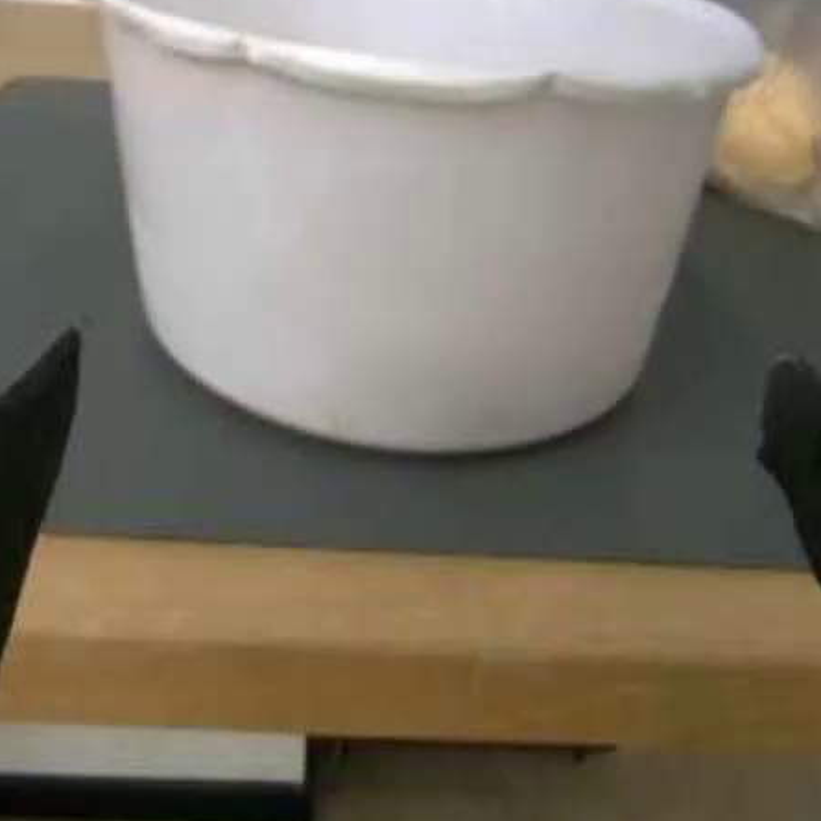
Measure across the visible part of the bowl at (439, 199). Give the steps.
True size ≈ 17.9 cm
Endpoints: (120, 157), (687, 232)
Size in pixels = √((687 - 120)² + (232 - 157)²) = 572 px
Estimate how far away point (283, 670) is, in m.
0.224
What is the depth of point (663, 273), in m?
0.290
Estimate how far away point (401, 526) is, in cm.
26.0
